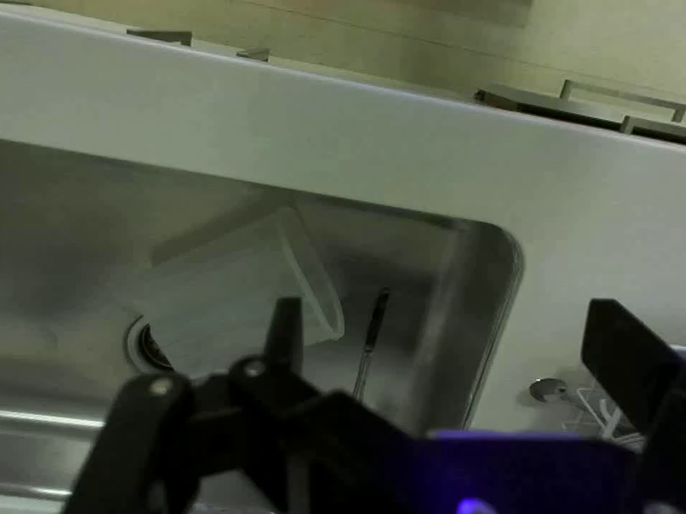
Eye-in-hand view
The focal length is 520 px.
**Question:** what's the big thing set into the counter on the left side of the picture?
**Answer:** it's a metal sink.

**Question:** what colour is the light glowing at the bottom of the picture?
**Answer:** blue-purple

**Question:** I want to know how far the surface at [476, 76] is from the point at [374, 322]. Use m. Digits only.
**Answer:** 0.859

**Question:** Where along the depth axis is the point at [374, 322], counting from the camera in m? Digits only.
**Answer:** 0.704

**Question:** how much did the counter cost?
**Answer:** there's no way to tell what the counter cost from a photo.

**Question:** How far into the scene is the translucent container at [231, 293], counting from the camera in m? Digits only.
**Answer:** 0.589

